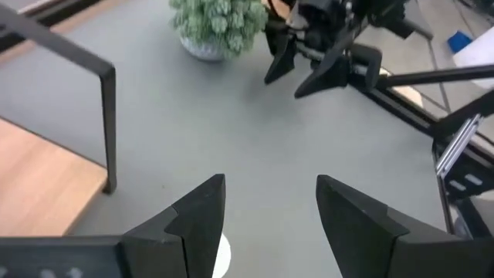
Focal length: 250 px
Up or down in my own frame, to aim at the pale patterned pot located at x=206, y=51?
up
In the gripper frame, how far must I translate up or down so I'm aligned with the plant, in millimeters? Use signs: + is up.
+90
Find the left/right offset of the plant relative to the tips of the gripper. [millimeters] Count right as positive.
-44
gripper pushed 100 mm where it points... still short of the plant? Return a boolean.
true
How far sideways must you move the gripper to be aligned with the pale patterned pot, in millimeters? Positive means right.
-78
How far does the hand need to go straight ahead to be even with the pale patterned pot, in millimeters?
320
